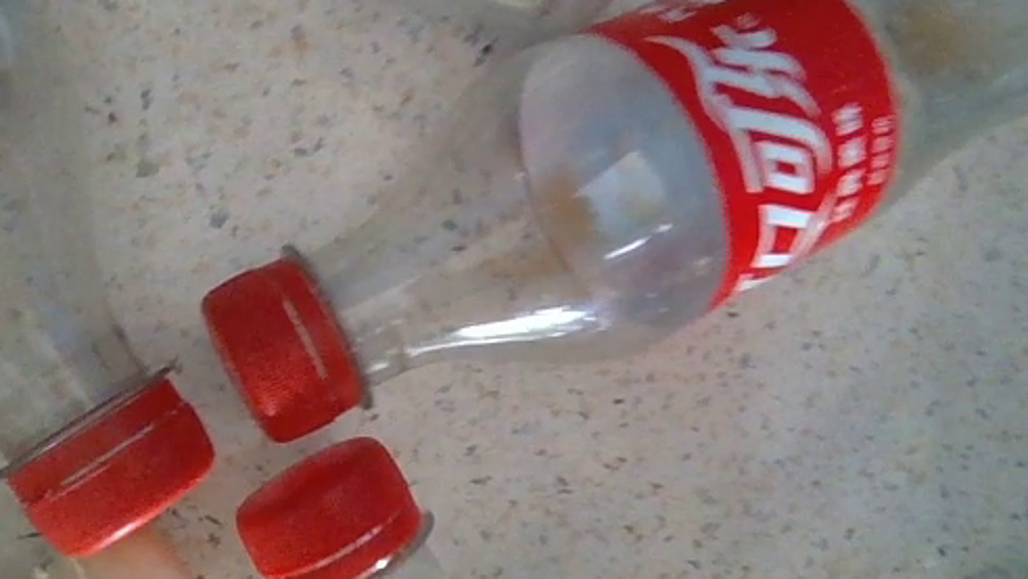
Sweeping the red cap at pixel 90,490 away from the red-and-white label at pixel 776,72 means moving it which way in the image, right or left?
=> Left
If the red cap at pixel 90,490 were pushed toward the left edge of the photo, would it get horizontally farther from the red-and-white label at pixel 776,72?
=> Yes
